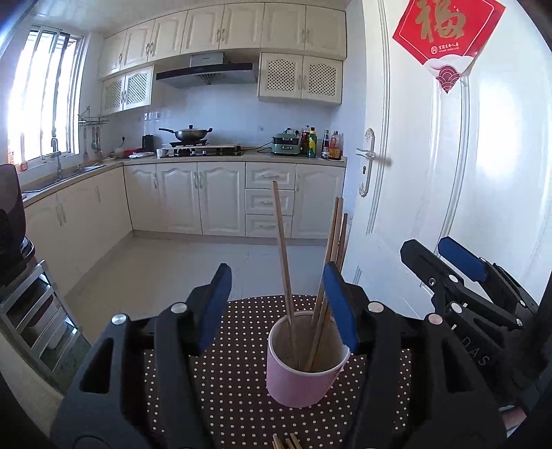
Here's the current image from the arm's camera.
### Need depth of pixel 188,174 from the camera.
Depth: 1.636 meters.

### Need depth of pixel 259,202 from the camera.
Depth: 1.745 meters.

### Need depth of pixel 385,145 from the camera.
Depth: 0.597 meters.

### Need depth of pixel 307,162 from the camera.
Depth: 1.641 meters.

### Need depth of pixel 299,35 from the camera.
Depth: 1.354 meters.

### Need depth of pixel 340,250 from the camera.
Depth: 0.210 meters.

